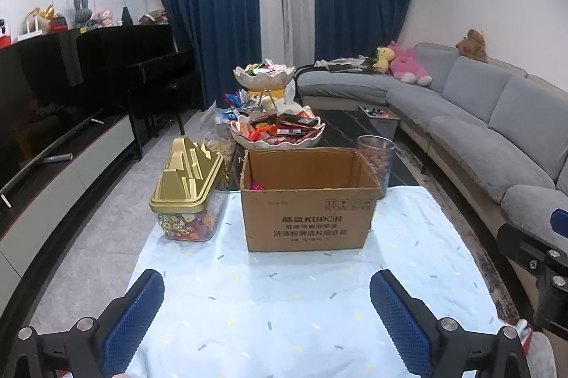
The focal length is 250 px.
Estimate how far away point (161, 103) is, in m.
1.99
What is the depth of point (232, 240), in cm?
51.5
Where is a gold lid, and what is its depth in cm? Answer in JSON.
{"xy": [188, 192], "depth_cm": 46.2}
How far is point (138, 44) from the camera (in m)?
1.70
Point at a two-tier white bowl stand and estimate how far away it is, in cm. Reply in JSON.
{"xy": [278, 130], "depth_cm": 68.0}
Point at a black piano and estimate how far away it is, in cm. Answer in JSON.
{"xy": [154, 74], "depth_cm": 159.0}
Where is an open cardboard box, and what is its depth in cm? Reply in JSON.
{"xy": [306, 203], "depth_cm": 40.6}
